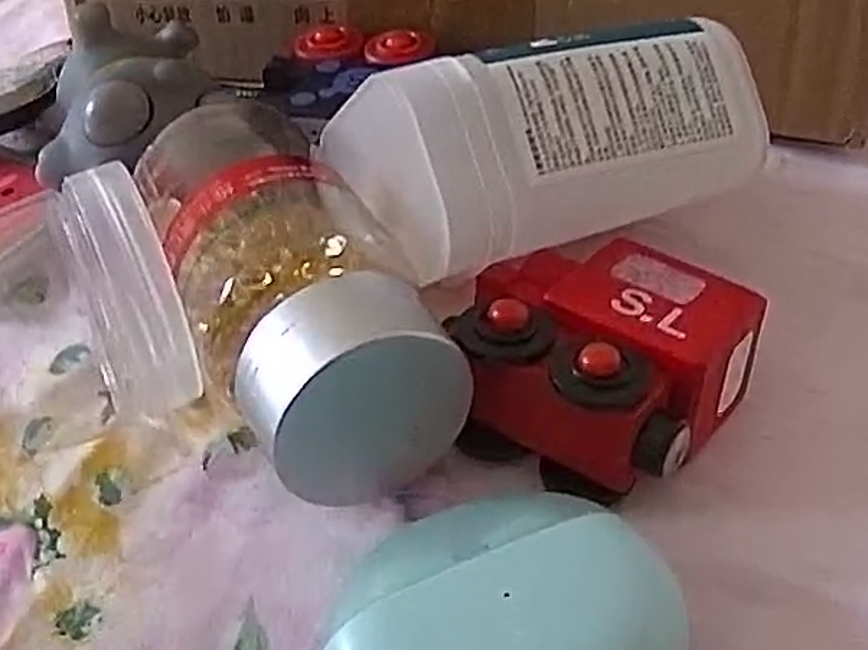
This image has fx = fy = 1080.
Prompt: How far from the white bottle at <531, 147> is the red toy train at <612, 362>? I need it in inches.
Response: around 1.8 inches

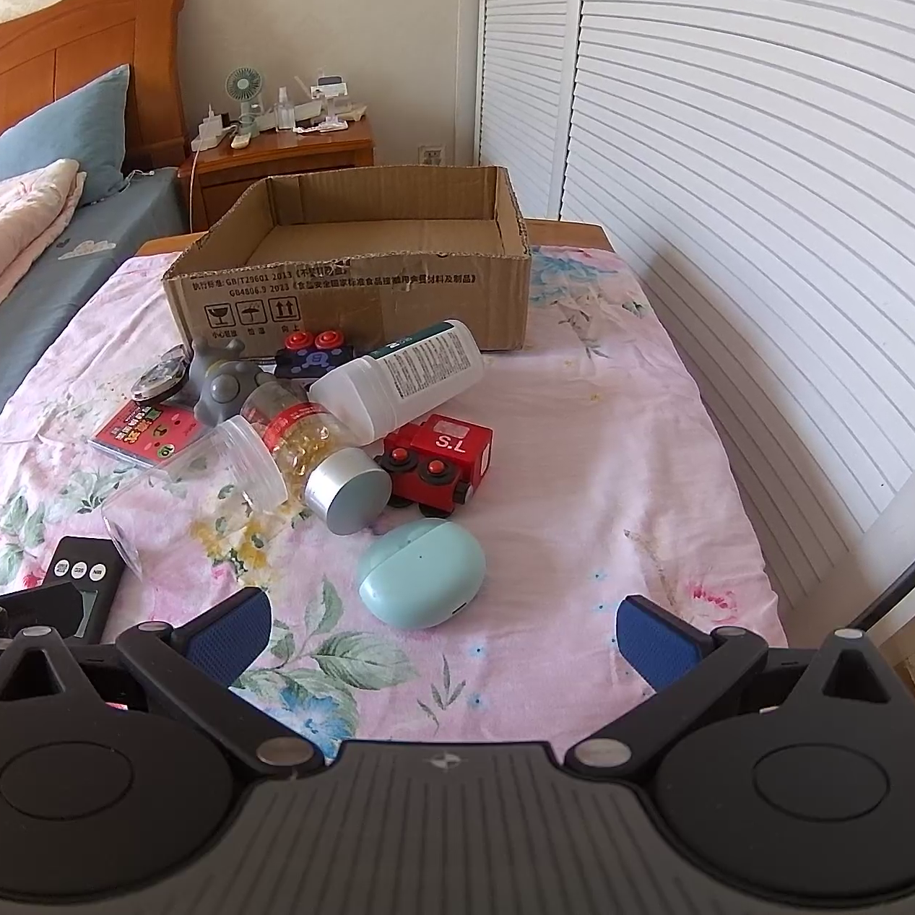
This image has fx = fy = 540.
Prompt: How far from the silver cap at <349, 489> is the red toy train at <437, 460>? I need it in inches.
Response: around 1.9 inches

